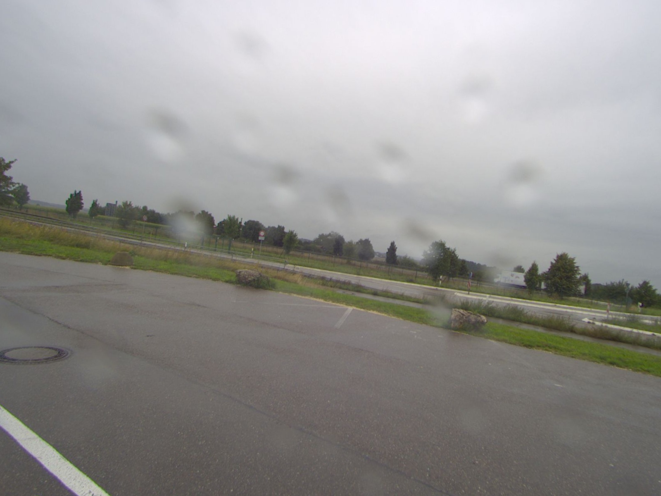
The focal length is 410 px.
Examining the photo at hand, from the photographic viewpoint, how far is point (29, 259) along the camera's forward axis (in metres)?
12.6

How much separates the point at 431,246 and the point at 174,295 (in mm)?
38552

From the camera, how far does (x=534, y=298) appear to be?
40164 millimetres

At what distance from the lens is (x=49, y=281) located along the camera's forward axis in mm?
9446

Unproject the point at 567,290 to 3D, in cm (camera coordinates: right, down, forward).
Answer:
(2788, 483, 4643)

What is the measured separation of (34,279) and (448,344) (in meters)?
9.22

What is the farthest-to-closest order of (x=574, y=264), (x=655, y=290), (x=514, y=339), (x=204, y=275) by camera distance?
(x=655, y=290)
(x=574, y=264)
(x=204, y=275)
(x=514, y=339)

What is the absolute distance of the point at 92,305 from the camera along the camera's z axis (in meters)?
7.55

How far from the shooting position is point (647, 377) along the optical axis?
6.98 meters

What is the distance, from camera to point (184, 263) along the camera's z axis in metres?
16.3

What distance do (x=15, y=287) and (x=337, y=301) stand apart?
24.1 feet

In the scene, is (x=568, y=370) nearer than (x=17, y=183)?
Yes

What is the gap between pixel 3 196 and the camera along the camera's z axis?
55.8 metres

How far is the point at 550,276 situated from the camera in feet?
158

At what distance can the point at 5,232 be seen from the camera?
52.4ft

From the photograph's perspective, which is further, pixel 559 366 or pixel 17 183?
pixel 17 183

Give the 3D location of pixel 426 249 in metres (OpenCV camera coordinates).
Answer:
(10.78, 0.17, 45.32)

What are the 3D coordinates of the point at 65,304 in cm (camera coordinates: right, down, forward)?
(-465, 96, 737)

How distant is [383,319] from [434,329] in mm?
1208

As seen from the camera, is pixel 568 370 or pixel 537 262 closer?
pixel 568 370

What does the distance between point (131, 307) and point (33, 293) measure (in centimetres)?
189

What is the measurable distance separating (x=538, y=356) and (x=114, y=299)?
8363 mm

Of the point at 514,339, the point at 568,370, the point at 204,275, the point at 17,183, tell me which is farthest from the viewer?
the point at 17,183
